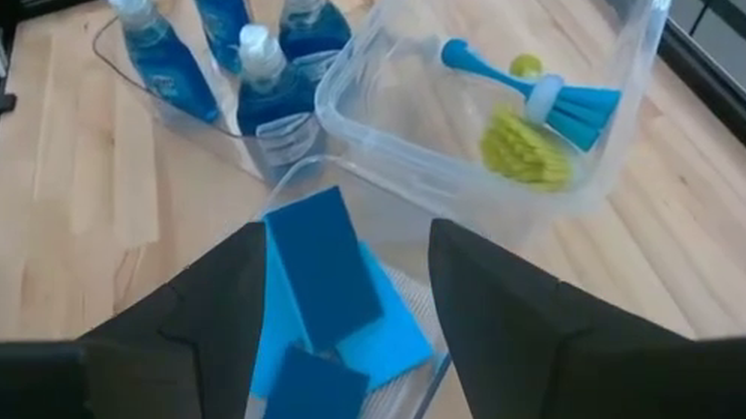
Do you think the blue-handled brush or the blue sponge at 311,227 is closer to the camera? the blue-handled brush
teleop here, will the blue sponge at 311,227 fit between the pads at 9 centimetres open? yep
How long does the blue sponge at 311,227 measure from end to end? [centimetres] 10.3 centimetres
